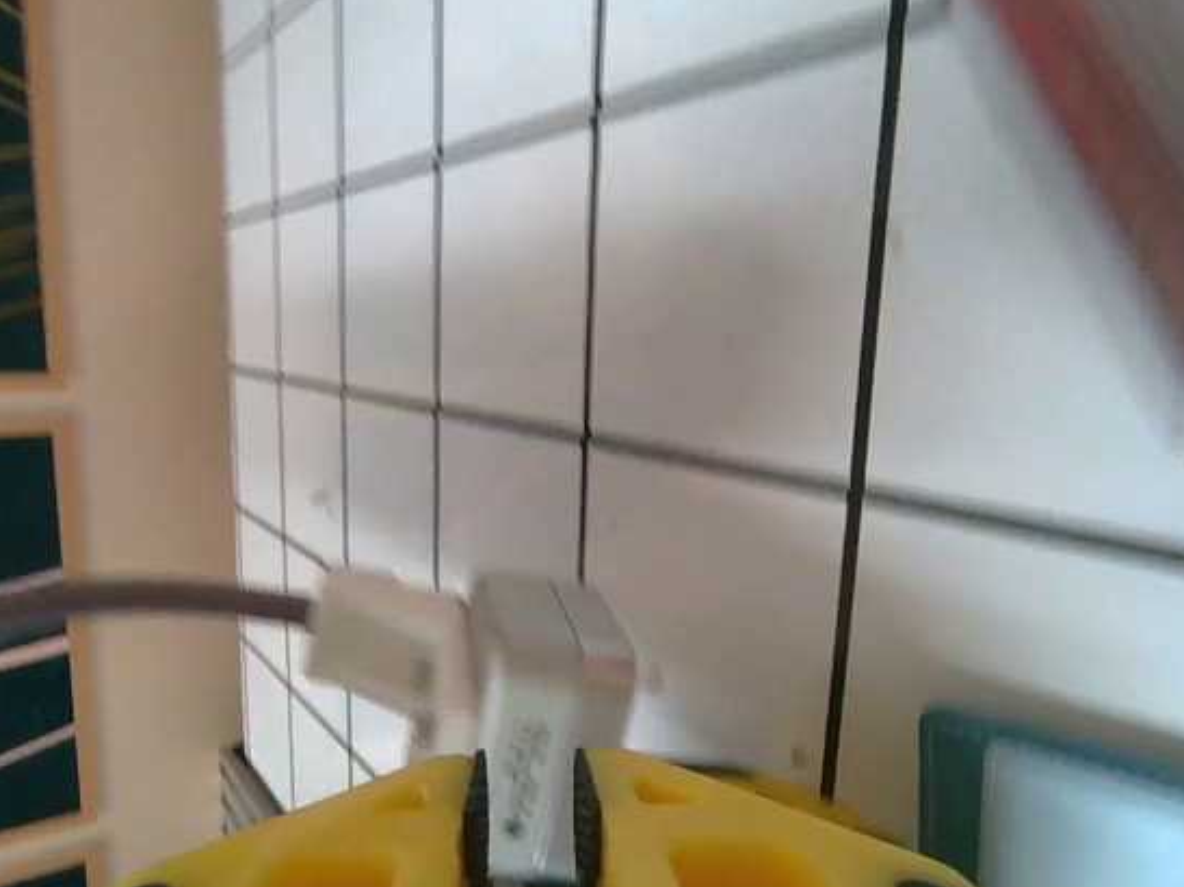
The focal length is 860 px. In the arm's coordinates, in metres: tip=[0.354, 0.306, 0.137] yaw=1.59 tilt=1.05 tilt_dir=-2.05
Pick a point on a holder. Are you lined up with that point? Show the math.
Holder: at (1076, 840)
Where the gripper would land if it went straight down: (1075, 638)
Offset right in the image ≈ -0.001 m
Offset up in the image ≈ -0.038 m
Image right, in the arm's axes = (cos(yaw), sin(yaw)) = (cos(1.59), sin(1.59)) = (-0.019, 1.000)
Image up, in the arm's axes = (-sin(yaw), cos(yaw)) = (-1.000, -0.019)
Move = offset right * image right + offset up * image up = -0.001 * (-0.019, 1.000) + (-0.038) * (-1.000, -0.019) = (0.038, 0.000) m
New position = tip + move = (0.354, 0.306) + (0.038, 0.000) = (0.392, 0.306) m
Distance to move = sqrt(0.038^2 + 0.000^2) = 0.038 m
Lined up (within 0.02 m)? 0.038 >= 0.02, so no
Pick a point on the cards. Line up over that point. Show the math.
Cards: at (1098, 104)
Where the gripper would land if it went straight down: (1075, 638)
Offset right in the image ≈ 0.006 m
Offset up in the image ≈ 0.096 m
Image right, in the arm's axes = (cos(yaw), sin(yaw)) = (cos(1.59), sin(1.59)) = (-0.019, 1.000)
Image up, in the arm's axes = (-sin(yaw), cos(yaw)) = (-1.000, -0.019)
Move = offset right * image right + offset up * image up = 0.006 * (-0.019, 1.000) + 0.096 * (-1.000, -0.019) = (-0.096, 0.004) m
New position = tip + move = (0.354, 0.306) + (-0.096, 0.004) = (0.258, 0.310) m
Distance to move = sqrt((-0.096)^2 + 0.004^2) = 0.096 m
Lined up before moving (within 0.02 m)? 0.096 >= 0.02, so no
